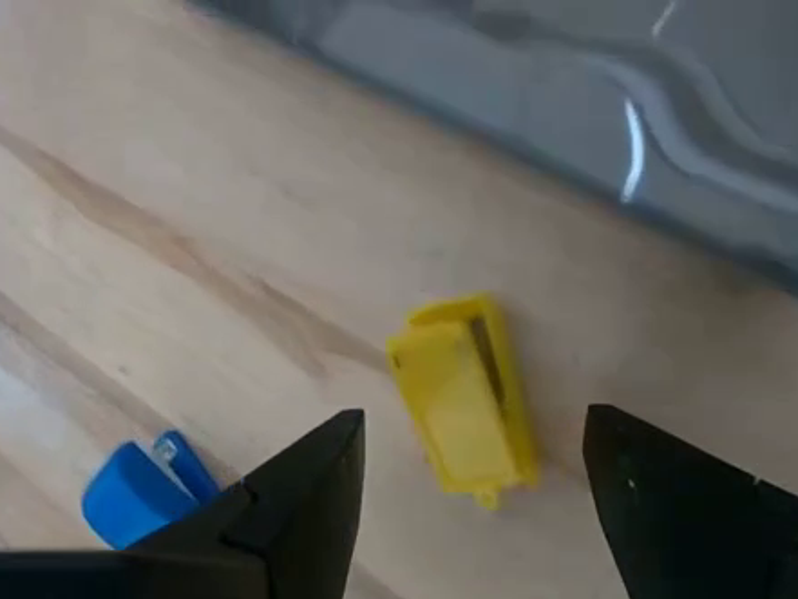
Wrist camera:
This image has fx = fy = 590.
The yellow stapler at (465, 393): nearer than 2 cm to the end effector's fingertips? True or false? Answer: true
